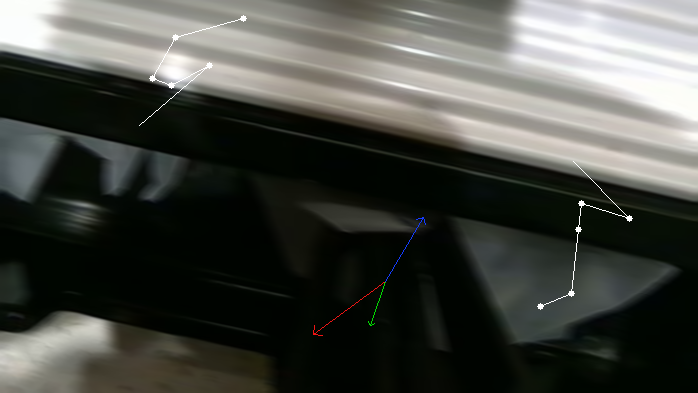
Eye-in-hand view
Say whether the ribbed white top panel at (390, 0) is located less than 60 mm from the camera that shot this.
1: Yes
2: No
2

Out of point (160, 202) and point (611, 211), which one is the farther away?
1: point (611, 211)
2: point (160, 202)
2

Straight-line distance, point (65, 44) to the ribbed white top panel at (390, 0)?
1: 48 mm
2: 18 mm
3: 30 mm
1

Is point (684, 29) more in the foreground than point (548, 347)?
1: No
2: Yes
2

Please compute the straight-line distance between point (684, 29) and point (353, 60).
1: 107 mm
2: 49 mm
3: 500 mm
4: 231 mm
2

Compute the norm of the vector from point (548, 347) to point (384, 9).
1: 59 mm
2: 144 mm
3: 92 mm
3

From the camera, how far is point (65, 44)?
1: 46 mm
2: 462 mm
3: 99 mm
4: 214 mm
3

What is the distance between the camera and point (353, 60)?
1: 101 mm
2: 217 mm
1

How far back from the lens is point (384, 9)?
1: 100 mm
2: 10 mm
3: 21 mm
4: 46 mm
1

